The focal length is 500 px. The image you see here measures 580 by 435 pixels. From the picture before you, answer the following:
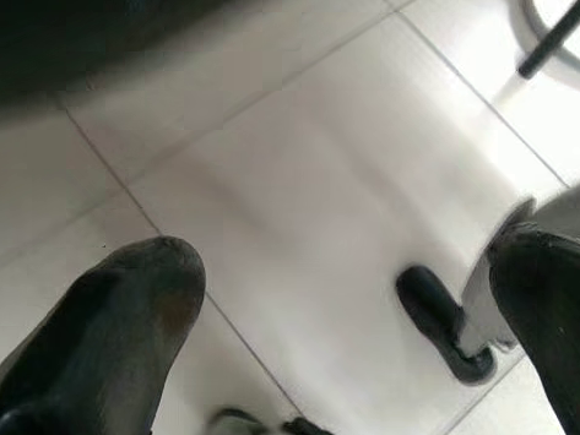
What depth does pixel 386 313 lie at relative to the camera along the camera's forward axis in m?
0.68

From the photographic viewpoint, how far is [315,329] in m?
0.67

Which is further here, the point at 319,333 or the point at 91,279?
the point at 319,333

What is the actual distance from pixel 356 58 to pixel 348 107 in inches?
3.64

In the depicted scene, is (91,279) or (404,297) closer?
(91,279)

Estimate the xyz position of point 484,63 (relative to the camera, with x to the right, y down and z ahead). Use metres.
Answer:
(0.331, -0.262, 0.838)

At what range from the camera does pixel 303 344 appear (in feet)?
2.17

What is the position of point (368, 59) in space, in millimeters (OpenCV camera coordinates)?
(133, -267, 841)

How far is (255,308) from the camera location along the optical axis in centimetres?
67.1

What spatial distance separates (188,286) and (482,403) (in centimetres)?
65.8

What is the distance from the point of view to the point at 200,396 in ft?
2.03

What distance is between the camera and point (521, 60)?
839mm

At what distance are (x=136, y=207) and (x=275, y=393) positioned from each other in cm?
31.9

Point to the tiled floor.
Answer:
(314, 179)

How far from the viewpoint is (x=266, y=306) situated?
67.4 cm

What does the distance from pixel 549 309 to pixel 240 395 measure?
0.59 meters

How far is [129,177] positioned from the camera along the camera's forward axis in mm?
725
